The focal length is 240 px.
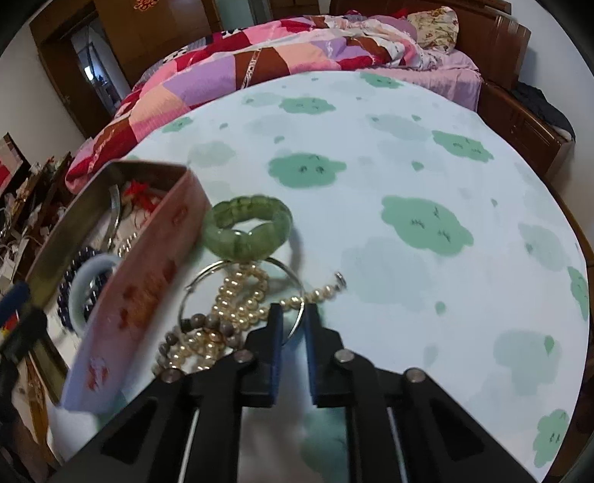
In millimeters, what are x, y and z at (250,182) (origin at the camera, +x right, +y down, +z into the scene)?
(-39, -50, 192)

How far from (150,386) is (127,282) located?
0.082 meters

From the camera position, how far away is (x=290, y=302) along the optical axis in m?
0.128

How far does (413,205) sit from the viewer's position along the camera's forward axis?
0.155 meters

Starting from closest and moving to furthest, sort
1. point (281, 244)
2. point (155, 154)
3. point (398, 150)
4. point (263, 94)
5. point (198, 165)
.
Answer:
point (281, 244)
point (398, 150)
point (198, 165)
point (155, 154)
point (263, 94)

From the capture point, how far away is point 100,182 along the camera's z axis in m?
0.183

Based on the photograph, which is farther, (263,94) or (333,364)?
(263,94)

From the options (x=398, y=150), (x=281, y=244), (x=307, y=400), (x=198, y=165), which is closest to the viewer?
(x=307, y=400)

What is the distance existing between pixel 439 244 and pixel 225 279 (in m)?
0.140

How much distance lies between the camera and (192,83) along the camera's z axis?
58.1 centimetres

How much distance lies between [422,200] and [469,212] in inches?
1.62

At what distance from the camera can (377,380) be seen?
0.063 metres

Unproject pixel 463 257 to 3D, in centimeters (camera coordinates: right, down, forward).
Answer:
(11.1, 0.9, 12.7)

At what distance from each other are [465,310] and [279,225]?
0.403 feet

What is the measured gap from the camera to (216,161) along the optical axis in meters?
0.218

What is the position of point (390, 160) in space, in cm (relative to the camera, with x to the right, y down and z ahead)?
(8.1, -7.0, 18.2)

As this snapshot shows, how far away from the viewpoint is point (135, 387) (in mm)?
107

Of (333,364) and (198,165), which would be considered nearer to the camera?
(333,364)

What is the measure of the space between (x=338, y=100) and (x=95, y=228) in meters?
0.323

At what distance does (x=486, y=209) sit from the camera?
0.464 feet

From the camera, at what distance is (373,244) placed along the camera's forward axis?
144 mm

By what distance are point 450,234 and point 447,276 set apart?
3.3 cm

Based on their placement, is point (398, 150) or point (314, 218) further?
point (398, 150)
